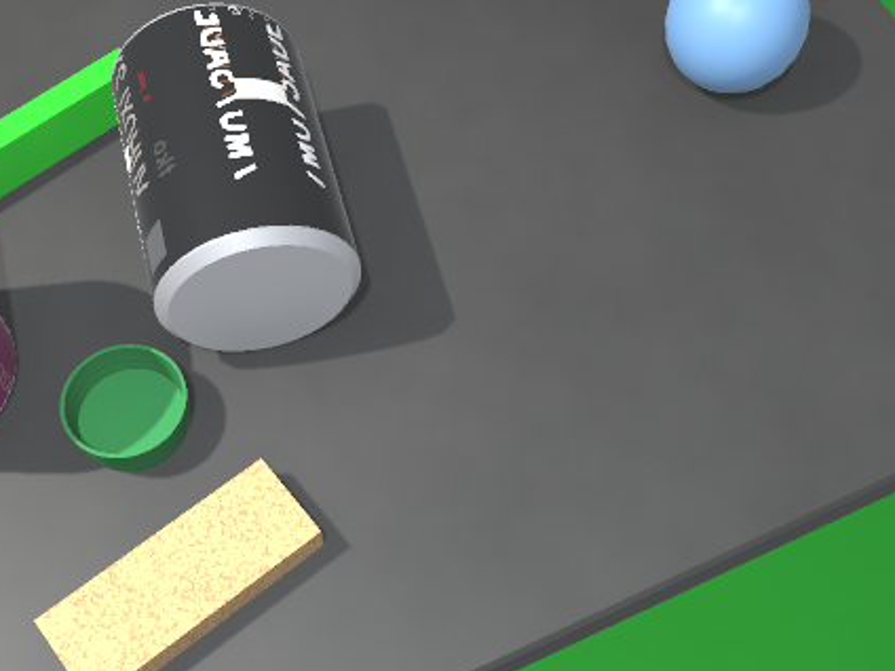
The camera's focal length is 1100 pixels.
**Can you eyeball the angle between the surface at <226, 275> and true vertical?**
0°.

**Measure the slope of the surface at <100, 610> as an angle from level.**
0°.

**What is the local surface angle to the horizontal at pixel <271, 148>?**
24°.

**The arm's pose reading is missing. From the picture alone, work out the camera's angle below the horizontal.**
61°.

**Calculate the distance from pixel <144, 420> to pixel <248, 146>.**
4 inches.

